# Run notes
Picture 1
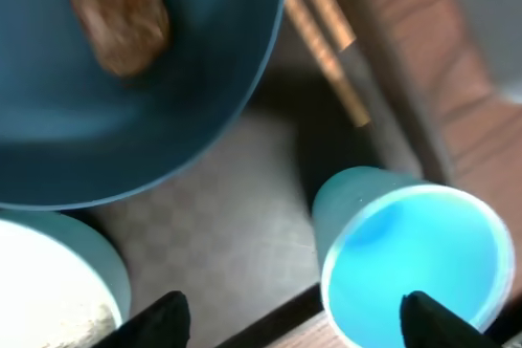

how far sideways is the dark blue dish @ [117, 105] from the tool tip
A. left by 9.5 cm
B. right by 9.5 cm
A. left by 9.5 cm
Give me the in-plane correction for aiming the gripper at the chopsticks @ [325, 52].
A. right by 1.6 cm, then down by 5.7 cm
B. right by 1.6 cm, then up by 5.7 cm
B. right by 1.6 cm, then up by 5.7 cm
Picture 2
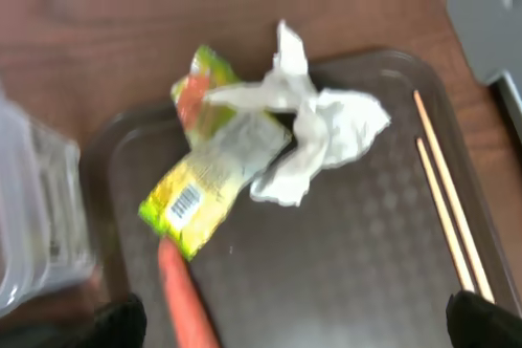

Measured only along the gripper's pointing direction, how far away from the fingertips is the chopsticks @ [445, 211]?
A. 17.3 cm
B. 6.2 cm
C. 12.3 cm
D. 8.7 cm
A. 17.3 cm
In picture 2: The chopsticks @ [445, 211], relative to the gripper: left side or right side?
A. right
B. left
A. right
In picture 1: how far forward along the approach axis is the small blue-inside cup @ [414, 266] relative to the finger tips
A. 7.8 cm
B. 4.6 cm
A. 7.8 cm
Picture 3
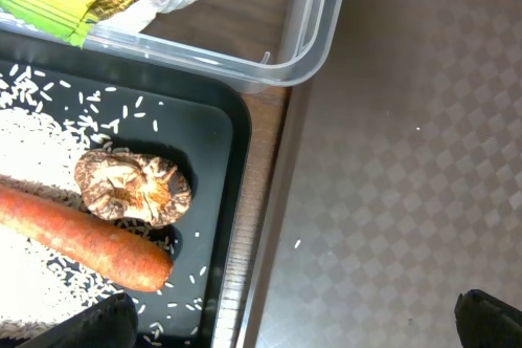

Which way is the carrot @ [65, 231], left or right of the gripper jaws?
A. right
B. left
B. left
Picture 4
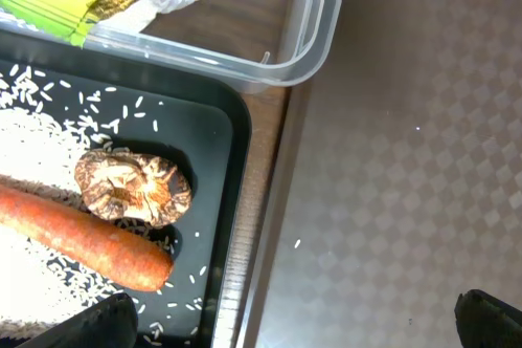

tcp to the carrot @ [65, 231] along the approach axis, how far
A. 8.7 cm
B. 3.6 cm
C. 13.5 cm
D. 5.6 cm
A. 8.7 cm
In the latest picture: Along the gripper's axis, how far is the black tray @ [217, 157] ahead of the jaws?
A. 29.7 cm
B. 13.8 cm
B. 13.8 cm
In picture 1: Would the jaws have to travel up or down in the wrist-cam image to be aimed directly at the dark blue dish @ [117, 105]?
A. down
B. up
B. up
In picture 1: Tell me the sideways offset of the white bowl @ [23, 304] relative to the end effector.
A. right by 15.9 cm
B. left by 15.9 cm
B. left by 15.9 cm
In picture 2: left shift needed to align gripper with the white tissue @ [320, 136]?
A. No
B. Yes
A. No
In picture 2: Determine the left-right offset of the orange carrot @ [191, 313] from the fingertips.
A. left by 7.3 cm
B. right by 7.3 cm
A. left by 7.3 cm
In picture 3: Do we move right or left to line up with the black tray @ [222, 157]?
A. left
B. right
A. left
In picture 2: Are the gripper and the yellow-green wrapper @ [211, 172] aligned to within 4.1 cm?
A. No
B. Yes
A. No
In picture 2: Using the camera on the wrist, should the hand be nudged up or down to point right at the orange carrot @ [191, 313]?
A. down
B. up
A. down
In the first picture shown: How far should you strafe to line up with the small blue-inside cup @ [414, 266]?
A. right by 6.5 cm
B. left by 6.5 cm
A. right by 6.5 cm
